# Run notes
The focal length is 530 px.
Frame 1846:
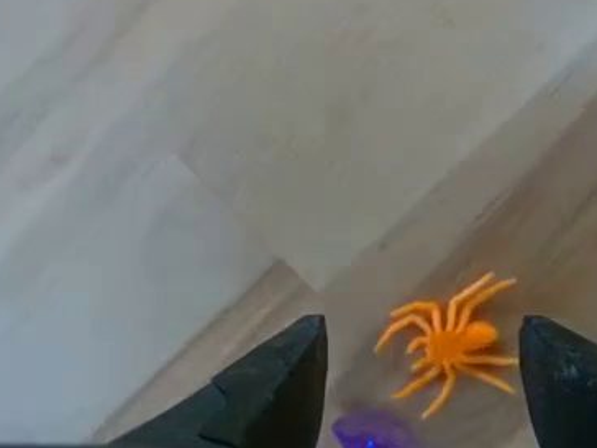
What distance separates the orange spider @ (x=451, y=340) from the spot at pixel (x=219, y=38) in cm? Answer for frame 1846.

7.7

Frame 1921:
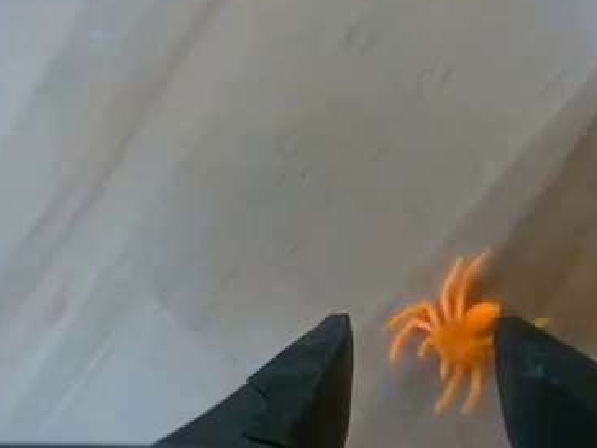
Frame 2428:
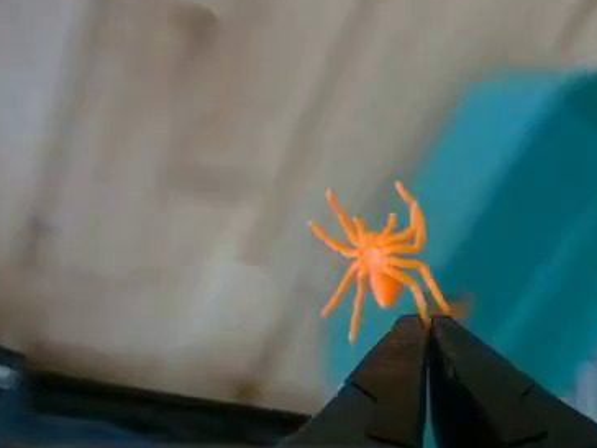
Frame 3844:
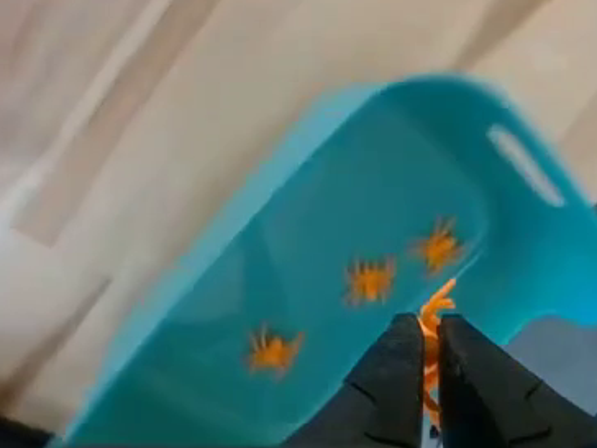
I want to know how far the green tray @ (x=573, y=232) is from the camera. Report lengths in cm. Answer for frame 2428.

29.0

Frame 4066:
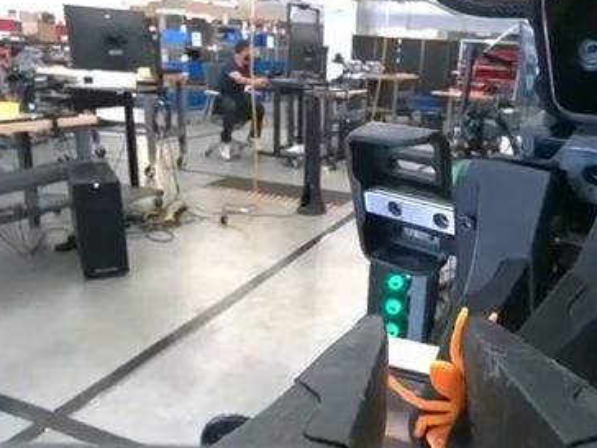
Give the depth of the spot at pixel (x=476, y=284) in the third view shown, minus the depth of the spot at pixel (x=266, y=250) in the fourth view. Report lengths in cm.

4.6

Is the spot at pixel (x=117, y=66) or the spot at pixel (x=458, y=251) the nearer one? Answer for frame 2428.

spot at pixel (x=117, y=66)

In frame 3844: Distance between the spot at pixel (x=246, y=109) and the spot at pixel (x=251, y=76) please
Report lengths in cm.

1.3

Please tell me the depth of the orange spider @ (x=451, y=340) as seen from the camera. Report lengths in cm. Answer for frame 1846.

10.9

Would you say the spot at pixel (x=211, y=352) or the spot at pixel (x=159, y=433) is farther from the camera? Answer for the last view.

spot at pixel (x=211, y=352)

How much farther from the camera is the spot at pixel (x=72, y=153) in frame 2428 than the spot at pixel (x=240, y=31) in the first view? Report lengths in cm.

12.1

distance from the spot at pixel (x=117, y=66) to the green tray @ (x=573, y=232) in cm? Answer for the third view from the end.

24.7

